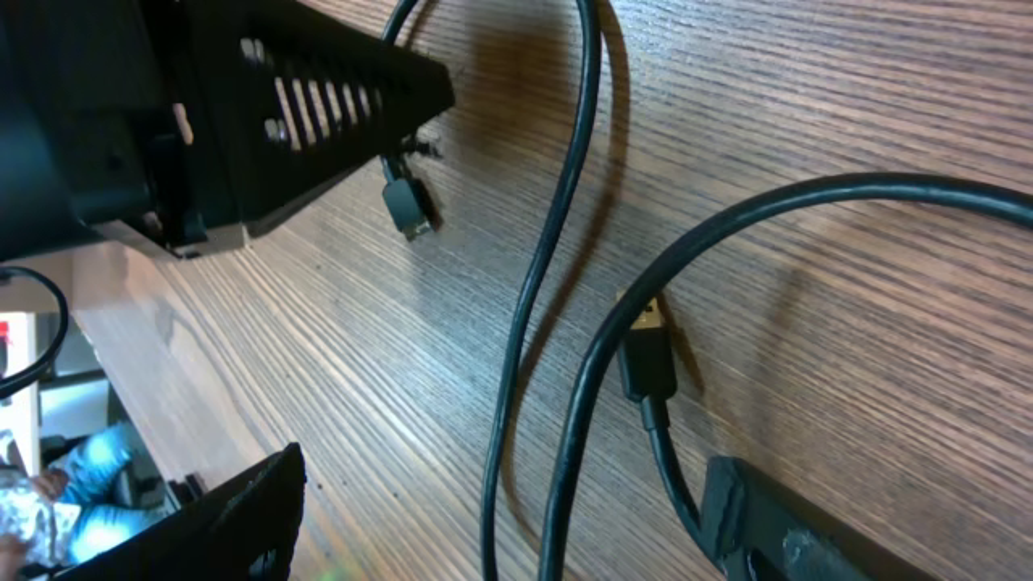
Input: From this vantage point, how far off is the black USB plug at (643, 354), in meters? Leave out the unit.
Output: 0.149
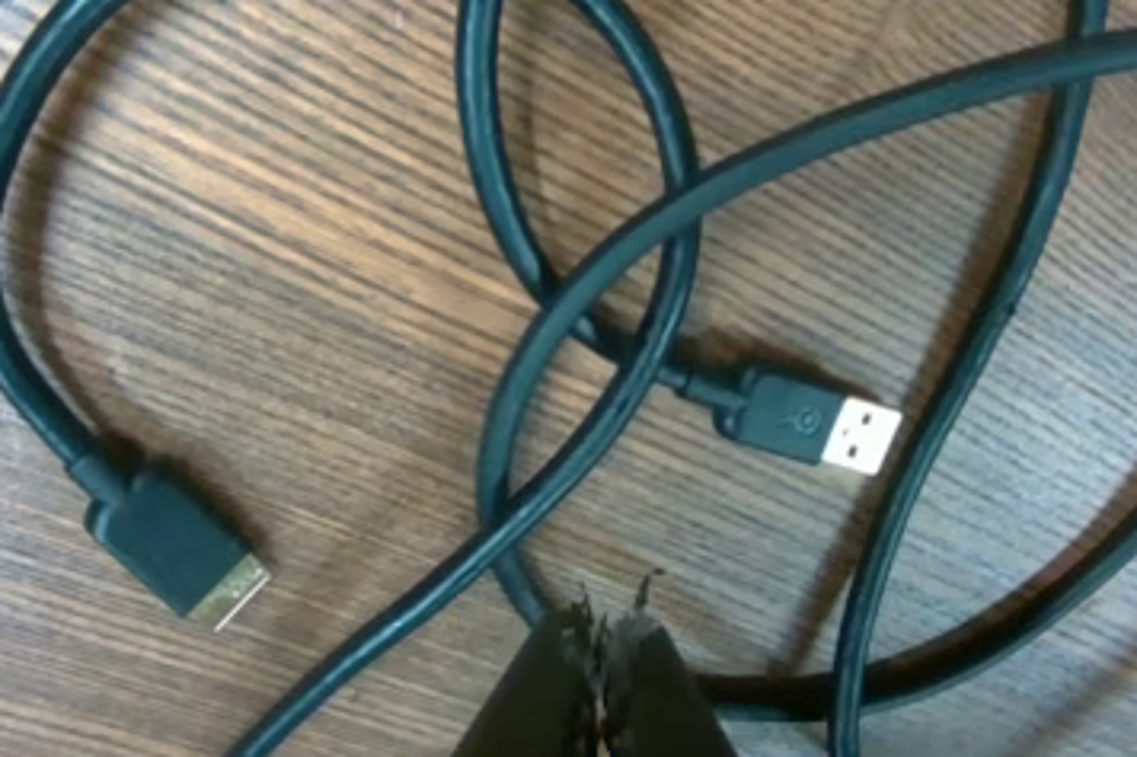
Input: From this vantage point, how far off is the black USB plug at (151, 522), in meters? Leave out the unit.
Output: 0.154
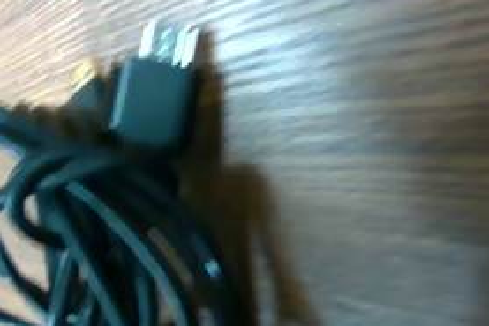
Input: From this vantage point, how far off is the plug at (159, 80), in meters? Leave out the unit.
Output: 0.151
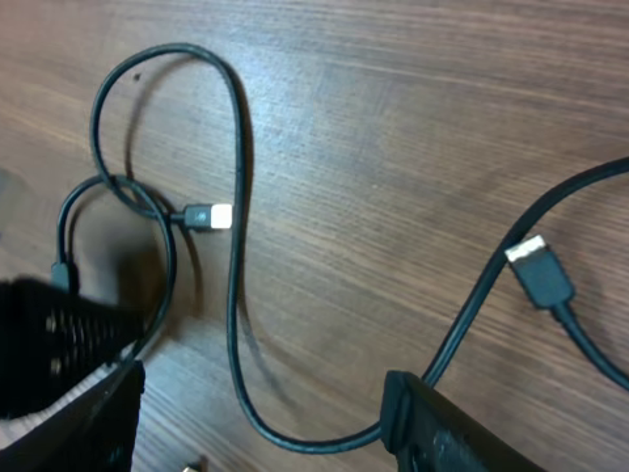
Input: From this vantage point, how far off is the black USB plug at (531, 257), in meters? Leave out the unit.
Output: 0.155
